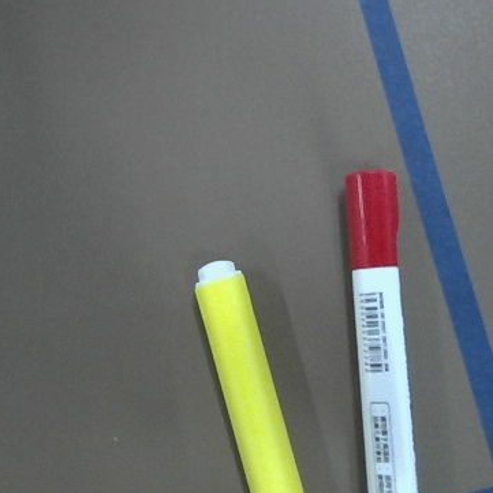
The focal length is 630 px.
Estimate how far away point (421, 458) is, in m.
0.20
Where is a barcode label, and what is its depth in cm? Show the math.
Location: (372, 307)
Edge pixels: (369, 292), (376, 371)
Size in the image = sqrt((376 - 369)**2 + (371 - 292)**2) = 79 px
Real size ~ 2.4 cm
Depth = focal length * real size / size in the image = 630 * 2.4 / 79 = 19.1 cm
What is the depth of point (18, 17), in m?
0.22
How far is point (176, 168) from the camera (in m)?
0.22
